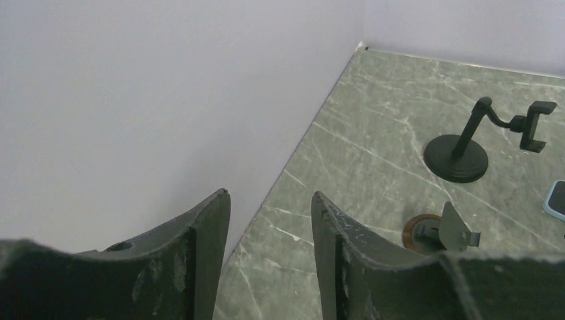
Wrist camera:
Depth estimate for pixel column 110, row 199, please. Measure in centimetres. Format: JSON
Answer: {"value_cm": 27.4}
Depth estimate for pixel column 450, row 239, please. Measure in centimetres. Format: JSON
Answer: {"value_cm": 41.9}
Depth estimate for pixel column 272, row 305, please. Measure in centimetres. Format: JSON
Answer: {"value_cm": 45.2}
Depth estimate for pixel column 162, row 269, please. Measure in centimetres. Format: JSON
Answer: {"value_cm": 6.7}
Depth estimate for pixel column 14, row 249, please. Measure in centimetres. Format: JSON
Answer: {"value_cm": 3.5}
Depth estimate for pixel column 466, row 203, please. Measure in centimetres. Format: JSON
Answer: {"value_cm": 50.8}
